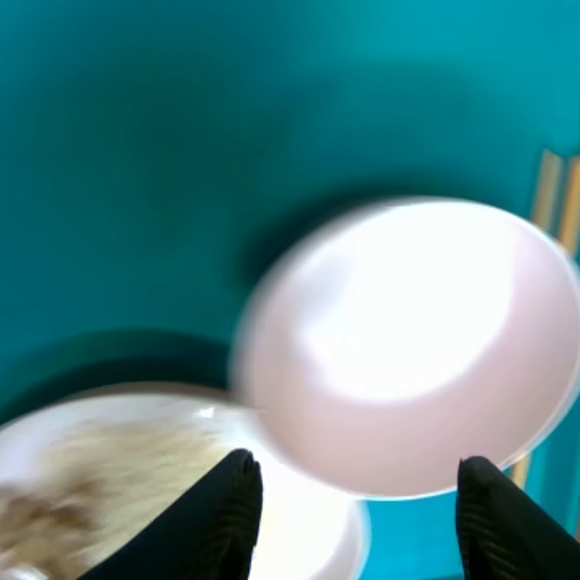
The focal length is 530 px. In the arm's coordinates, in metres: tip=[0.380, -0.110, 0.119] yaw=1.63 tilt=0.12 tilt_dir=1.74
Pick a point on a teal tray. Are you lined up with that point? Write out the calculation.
Teal tray: at (103, 145)
Where the gripper would land: (322, 252)
Offset right in the picture ≈ -0.073 m
Offset up in the picture ≈ 0.040 m
Picture right, in the arm's axes = (cos(yaw), sin(yaw)) = (cos(1.63), sin(1.63)) = (-0.059, 0.998)
Picture up, in the arm's axes = (-sin(yaw), cos(yaw)) = (-0.998, -0.059)
Move = offset right × picture right + offset up × picture up = -0.073 × (-0.059, 0.998) + 0.040 × (-0.998, -0.059) = (-0.036, -0.075) m
Target = tip + move = (0.380, -0.110) + (-0.036, -0.075) = (0.344, -0.185) m
Length of the move = √((-0.036)² + (-0.075)²) = 0.083 m
Lined up (within 0.02 m)? 0.083 ≥ 0.02, so no
